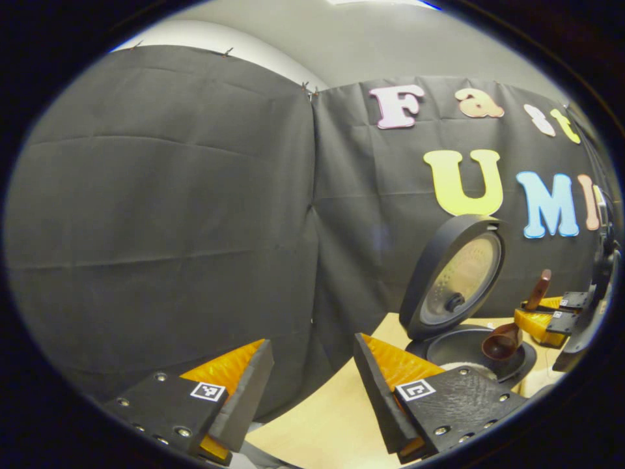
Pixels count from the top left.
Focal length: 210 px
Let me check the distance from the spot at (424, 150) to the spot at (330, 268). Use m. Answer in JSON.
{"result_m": 0.759}

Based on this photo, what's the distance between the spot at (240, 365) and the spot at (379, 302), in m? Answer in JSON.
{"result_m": 0.855}

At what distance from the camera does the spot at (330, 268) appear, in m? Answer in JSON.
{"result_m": 0.949}

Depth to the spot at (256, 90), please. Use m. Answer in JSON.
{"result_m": 0.818}

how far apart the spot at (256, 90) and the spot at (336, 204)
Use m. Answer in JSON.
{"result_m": 0.826}

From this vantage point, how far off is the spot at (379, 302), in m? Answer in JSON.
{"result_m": 0.845}

